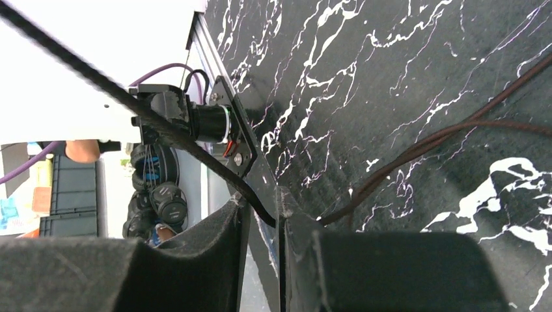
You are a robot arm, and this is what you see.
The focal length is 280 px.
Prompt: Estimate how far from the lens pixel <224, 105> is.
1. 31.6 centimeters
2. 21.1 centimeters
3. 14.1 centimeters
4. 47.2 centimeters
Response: 4. 47.2 centimeters

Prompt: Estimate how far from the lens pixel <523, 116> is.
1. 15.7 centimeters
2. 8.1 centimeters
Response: 1. 15.7 centimeters

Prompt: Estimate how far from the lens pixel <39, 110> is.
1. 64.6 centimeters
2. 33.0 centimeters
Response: 2. 33.0 centimeters

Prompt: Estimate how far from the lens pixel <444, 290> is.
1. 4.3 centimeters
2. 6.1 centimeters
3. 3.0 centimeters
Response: 3. 3.0 centimeters

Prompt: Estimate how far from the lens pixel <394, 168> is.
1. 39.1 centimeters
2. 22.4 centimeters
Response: 2. 22.4 centimeters

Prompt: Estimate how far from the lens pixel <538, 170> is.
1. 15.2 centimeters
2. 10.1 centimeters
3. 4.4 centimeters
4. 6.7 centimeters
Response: 1. 15.2 centimeters

